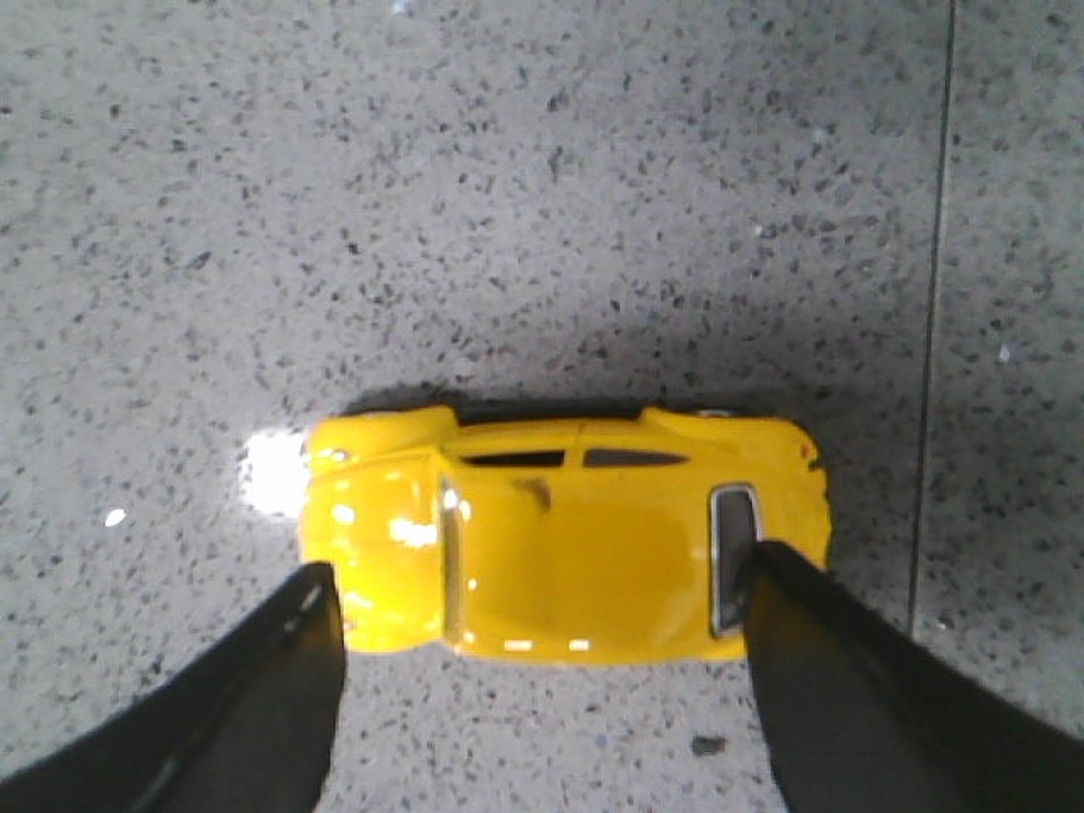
Question: Can you estimate how wide the yellow beetle actually is in mm? Answer in JSON.
Answer: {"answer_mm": 44}

Question: Need to know how long the yellow beetle is before moving on. Give it in mm. Answer in JSON.
Answer: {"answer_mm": 100}

